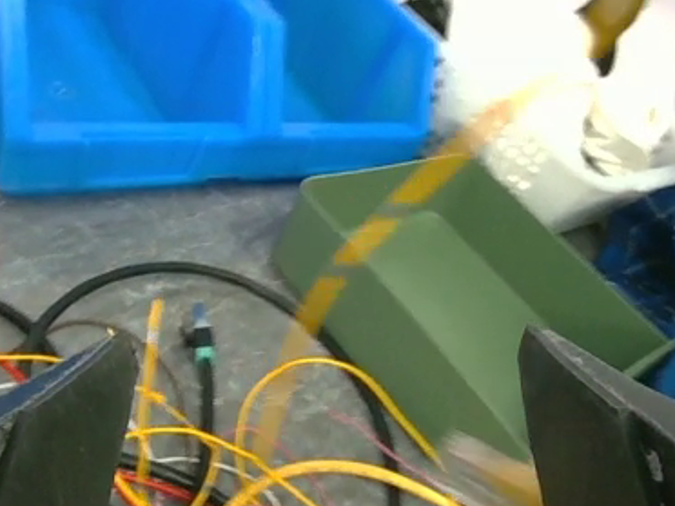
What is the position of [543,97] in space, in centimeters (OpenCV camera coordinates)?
(15.8, -12.0, 54.7)

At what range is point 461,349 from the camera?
456 mm

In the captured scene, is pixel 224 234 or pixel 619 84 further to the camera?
pixel 619 84

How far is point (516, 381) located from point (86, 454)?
1.234 feet

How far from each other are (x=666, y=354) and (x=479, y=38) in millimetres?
281

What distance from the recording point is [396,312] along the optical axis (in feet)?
1.229

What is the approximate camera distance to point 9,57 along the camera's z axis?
32.8 centimetres

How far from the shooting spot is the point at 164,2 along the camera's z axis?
483 mm

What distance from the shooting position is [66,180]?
378 mm

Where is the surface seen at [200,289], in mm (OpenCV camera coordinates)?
(-77, 20, 399)

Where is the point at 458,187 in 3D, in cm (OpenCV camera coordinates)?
(9.2, -4.9, 54.2)

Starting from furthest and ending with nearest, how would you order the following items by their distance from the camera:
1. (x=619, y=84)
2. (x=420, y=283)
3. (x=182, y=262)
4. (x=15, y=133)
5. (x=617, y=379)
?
1. (x=619, y=84)
2. (x=420, y=283)
3. (x=182, y=262)
4. (x=15, y=133)
5. (x=617, y=379)

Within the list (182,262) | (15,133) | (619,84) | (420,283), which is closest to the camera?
(15,133)

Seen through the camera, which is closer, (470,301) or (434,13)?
(470,301)

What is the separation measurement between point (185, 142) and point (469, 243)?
9.50 inches

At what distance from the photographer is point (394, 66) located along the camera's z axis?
538 mm

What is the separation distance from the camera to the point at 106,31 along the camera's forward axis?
54.2cm

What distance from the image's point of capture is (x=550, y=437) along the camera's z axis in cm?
12.9

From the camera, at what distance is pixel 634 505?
0.093 meters

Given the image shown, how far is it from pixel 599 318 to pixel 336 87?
0.274m

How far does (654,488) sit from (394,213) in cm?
43.5

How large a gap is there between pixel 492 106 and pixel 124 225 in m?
0.296

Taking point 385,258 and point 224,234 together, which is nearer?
point 224,234
